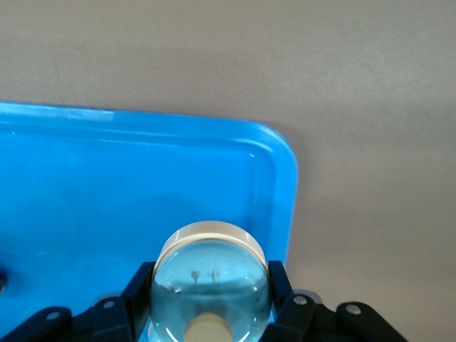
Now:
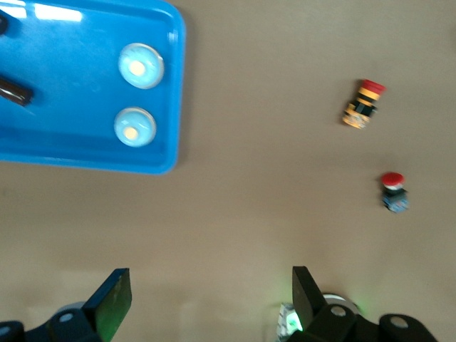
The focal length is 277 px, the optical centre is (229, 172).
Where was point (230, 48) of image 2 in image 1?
[375, 191]
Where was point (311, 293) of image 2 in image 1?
on the gripper
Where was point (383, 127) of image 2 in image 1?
out of view
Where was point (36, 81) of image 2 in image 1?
[12, 259]
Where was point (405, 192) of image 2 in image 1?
out of view
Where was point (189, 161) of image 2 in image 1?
out of view
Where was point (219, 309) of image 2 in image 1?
out of view
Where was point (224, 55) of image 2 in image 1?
[363, 202]
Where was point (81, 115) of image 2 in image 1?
hidden
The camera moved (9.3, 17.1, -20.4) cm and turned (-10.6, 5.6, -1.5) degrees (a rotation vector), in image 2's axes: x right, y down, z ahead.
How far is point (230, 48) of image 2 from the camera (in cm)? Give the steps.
Match in image 1: (375, 191)
Lens distortion: small
Without the rotation = (375, 191) rotated by (10.6, -5.6, 1.5) degrees = (342, 143)
Parallax in x = 342 - 230 = 112 px
Pixels from centre = 342 - 229 = 113 px
Depth = (focal length * move right - pixels from centre * move ahead) / parallax = (277 * 9.3 - 113 * (-20.4)) / 112 = (2576.1 - (-2305.2)) / 112 = 4881.3 / 112 = 43.6 cm
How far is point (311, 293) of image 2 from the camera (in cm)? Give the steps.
Match in image 1: it moves with the camera, so can't triangulate
Depth ≈ 11.9 cm
